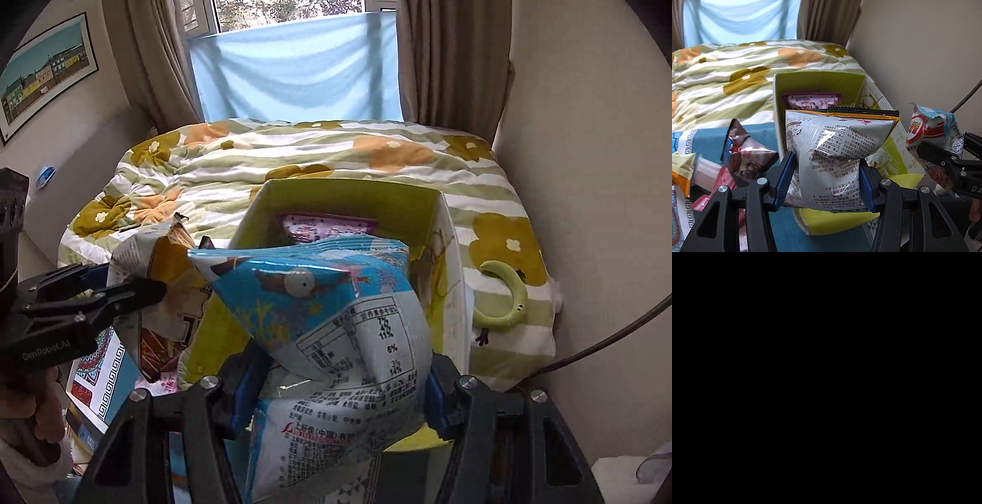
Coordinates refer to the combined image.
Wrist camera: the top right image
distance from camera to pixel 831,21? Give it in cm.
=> 100.5
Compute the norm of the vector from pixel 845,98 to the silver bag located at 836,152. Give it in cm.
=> 29.2
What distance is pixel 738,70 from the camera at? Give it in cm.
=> 62.0
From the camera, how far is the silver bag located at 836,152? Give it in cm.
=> 9.5
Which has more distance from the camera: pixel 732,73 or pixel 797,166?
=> pixel 732,73
